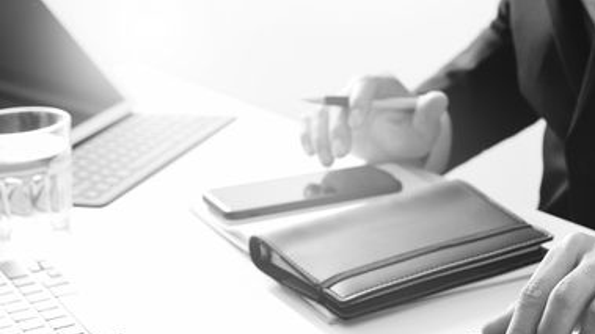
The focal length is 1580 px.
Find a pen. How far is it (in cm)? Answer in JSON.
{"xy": [374, 104], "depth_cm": 138.0}
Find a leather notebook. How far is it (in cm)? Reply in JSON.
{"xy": [397, 248], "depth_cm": 114.5}
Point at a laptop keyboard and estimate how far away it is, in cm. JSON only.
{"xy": [134, 152], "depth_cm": 141.3}
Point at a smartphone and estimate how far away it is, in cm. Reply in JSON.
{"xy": [300, 192], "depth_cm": 129.0}
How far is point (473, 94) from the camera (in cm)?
155.6
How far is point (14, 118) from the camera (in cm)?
119.3
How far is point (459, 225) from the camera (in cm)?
118.3
